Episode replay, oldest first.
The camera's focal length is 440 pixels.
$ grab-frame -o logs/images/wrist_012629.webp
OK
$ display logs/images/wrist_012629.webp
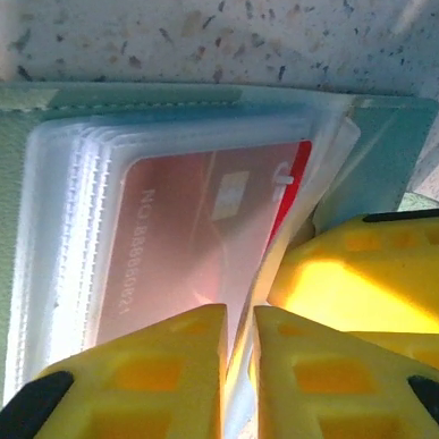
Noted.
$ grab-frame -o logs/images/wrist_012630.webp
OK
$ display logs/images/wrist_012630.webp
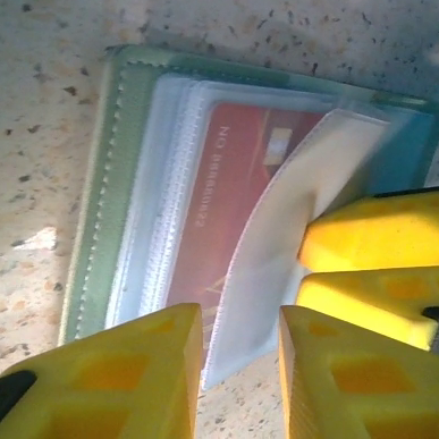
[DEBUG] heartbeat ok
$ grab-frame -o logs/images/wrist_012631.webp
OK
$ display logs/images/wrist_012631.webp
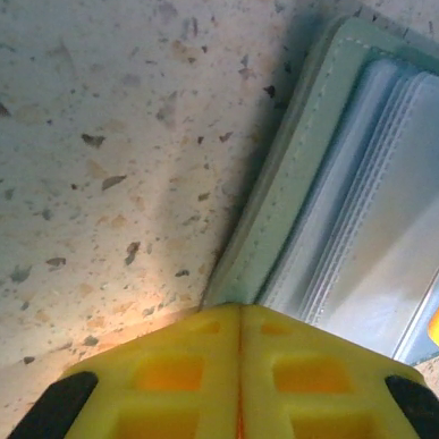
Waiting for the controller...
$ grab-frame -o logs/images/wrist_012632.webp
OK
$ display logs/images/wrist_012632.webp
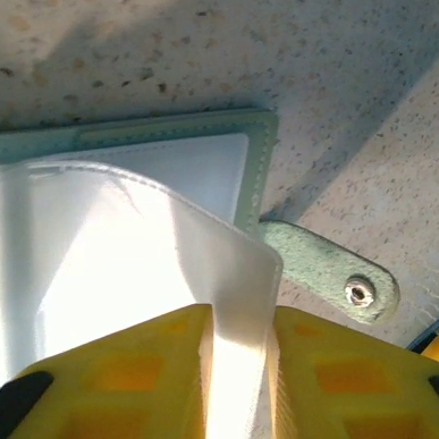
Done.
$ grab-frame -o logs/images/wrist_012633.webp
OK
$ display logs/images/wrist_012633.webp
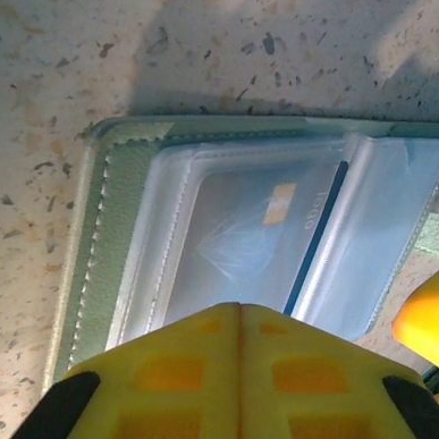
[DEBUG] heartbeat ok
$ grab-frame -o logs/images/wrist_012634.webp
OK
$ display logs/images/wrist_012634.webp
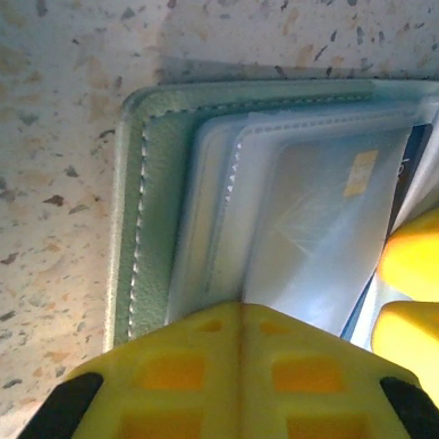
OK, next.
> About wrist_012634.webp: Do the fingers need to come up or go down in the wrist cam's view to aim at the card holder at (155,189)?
In the gripper's camera frame, the direction toward the card holder at (155,189) is up.
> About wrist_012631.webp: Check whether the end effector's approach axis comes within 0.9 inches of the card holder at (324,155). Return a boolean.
false
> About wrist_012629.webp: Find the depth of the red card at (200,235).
In camera coordinates, the red card at (200,235) has a depth of 4 inches.
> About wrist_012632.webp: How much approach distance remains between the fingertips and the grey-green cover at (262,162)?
Depth-wise, along the approach, the grey-green cover at (262,162) lies in front of the fingers by 2 inches.
